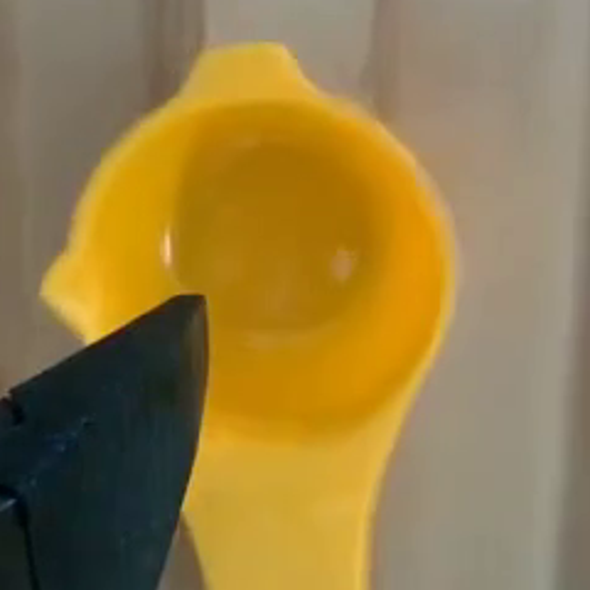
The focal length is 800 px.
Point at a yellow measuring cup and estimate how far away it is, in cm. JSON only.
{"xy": [264, 274], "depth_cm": 18.8}
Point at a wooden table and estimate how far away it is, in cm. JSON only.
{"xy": [534, 40], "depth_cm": 18.1}
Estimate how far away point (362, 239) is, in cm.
18.4
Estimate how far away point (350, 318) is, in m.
0.18
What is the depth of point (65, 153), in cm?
18.9
